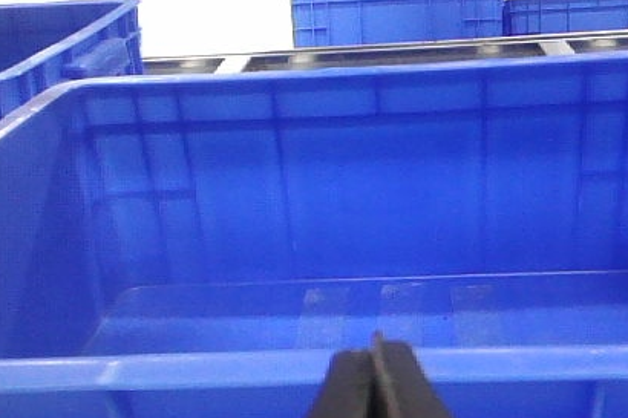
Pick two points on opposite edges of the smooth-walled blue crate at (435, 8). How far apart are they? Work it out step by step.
Real span ~ 39.2 cm
Edge pixels: (293, 18), (500, 6)
Apparent span = sqrt((500 - 293)**2 + (18 - 6)**2) = 207 px
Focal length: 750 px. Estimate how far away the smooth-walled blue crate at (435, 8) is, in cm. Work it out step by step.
Depth = focal length * real span / apparent span = 750 * 39.2 / 207 = 142.0 cm
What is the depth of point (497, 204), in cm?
51.2
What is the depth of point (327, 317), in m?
0.50
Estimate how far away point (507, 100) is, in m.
0.48
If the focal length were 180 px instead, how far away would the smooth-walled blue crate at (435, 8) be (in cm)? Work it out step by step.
Depth = focal length * real span / apparent span = 180 * 39.2 / 207 = 34.1 cm
